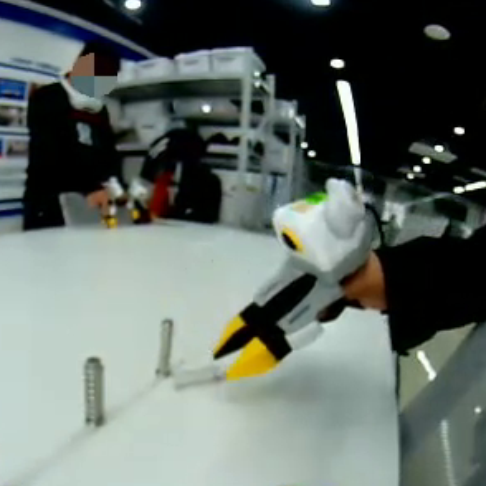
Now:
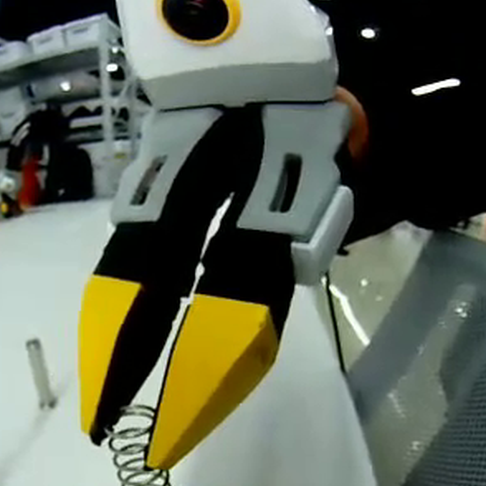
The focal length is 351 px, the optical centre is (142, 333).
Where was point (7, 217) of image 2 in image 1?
[135, 223]
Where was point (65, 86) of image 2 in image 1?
[205, 109]
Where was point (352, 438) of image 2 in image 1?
[390, 457]
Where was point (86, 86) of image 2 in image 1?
[226, 113]
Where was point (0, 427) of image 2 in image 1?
[121, 380]
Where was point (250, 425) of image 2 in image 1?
[314, 426]
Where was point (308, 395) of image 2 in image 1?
[364, 419]
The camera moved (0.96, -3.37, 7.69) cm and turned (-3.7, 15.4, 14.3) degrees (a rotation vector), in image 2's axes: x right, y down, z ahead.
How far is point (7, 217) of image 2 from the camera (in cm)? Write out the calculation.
In image 1: (135, 223)
Lens distortion: too large to triangulate
Estimated depth ≈ 132.2 cm
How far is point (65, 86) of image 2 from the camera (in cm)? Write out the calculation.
In image 1: (205, 109)
Lens distortion: too large to triangulate
Estimated depth ≈ 306.6 cm
